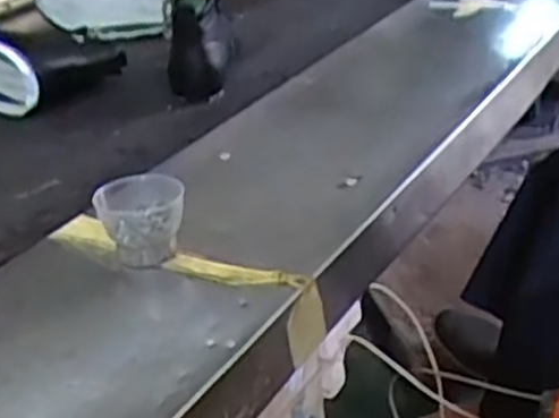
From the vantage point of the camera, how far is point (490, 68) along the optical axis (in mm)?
1398

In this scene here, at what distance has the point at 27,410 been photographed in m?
0.50

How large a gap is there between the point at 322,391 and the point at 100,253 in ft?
1.26

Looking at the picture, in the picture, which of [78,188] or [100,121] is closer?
[78,188]

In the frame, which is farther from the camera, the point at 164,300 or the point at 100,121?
the point at 100,121

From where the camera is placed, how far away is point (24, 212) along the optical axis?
81.9cm

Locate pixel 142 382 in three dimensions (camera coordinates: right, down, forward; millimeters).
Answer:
(-82, 103, 511)

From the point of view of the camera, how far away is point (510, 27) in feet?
4.36

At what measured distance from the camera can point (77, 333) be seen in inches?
22.09

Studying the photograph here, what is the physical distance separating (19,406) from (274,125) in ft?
1.61

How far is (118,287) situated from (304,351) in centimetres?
14.5

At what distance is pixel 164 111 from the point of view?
3.346 feet

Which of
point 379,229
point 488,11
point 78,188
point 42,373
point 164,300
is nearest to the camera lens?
point 42,373

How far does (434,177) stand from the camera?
800mm

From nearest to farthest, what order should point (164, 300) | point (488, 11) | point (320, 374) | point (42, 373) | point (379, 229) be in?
point (42, 373) → point (164, 300) → point (379, 229) → point (320, 374) → point (488, 11)

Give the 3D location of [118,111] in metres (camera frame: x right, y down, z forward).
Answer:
(-0.192, -0.116, 1.015)

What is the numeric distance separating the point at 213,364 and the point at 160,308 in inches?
3.55

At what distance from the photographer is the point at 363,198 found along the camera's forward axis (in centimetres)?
72.4

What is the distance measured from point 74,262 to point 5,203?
9.44 inches

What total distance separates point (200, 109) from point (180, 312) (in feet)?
1.61

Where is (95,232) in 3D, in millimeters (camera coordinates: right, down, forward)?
(-143, 18, 665)

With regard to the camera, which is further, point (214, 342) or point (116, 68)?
point (116, 68)

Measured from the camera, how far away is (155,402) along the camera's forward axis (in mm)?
492
